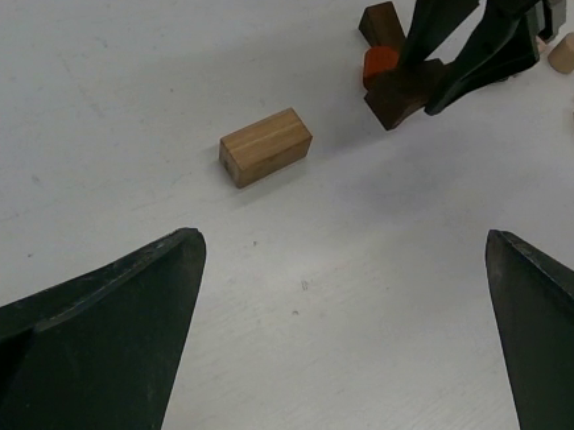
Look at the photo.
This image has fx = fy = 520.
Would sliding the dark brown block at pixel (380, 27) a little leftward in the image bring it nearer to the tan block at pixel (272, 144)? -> Yes.
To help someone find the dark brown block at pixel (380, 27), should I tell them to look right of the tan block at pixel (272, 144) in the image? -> Yes.
